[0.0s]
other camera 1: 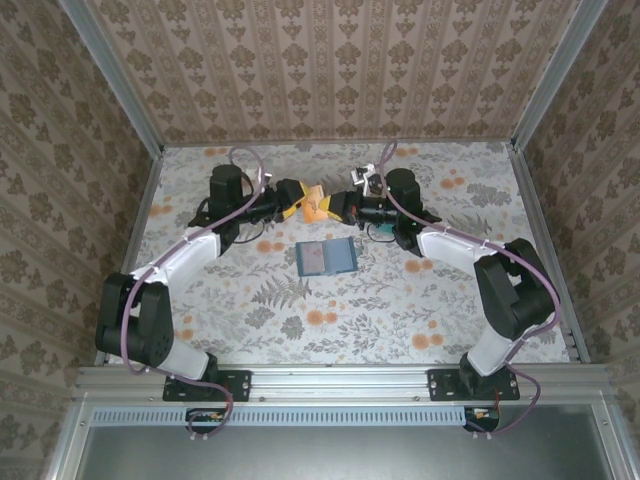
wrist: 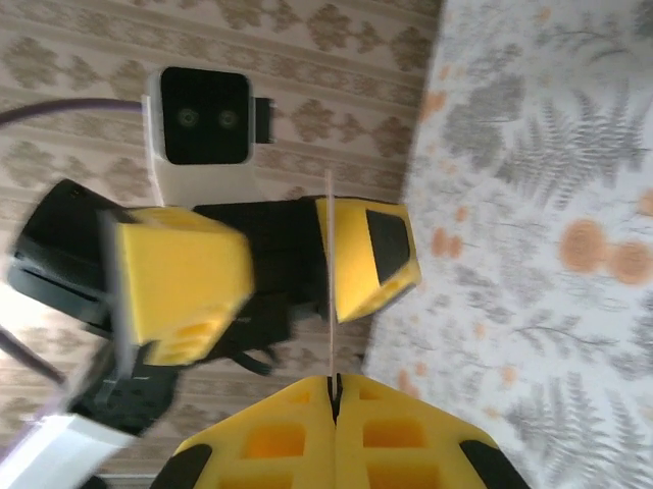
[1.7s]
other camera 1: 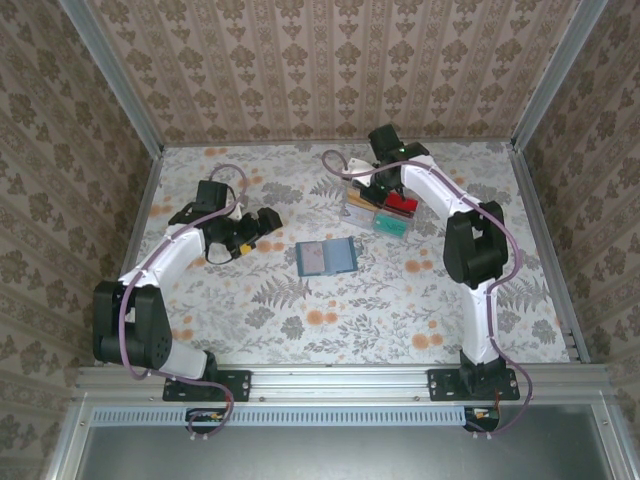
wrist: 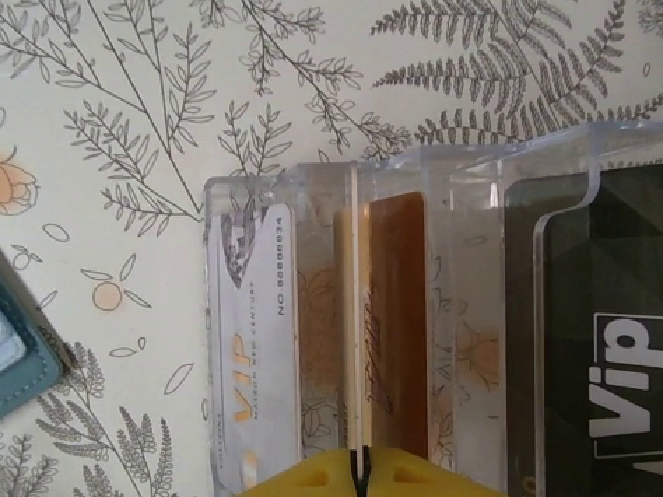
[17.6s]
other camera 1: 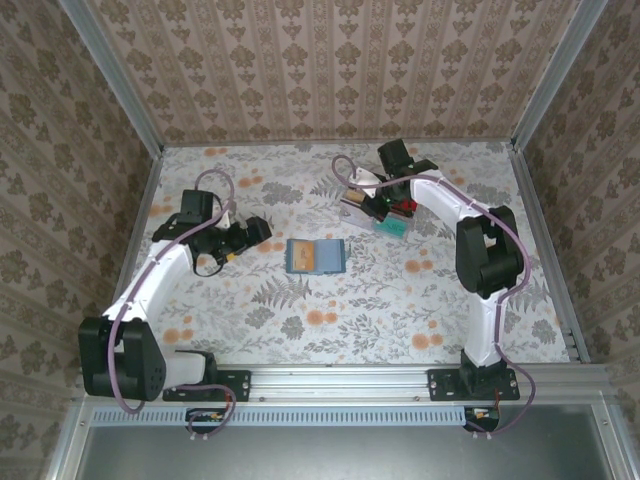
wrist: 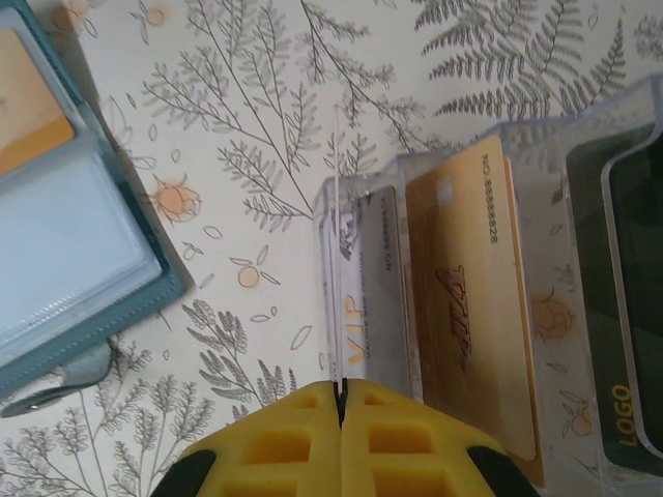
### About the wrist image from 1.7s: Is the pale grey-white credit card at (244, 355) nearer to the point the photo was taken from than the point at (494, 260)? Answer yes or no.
no

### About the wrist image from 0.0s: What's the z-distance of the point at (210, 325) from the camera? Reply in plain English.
Estimated at 0.115 metres.

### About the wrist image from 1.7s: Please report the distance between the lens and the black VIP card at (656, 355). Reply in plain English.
Around 0.098 metres.

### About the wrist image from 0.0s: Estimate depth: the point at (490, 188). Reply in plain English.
Close to 0.413 metres.

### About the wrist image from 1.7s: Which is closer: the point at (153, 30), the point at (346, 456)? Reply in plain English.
I'd say the point at (346, 456).

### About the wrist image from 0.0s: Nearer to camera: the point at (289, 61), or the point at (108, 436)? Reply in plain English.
The point at (108, 436) is closer to the camera.

